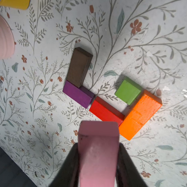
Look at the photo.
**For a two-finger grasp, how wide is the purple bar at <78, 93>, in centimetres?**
~3.1 cm

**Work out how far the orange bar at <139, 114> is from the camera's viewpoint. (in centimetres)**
~17.9 cm

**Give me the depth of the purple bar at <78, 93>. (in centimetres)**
~21.1 cm

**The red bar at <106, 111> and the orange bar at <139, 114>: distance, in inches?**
~2.2 in

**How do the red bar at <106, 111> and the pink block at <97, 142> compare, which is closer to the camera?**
the pink block

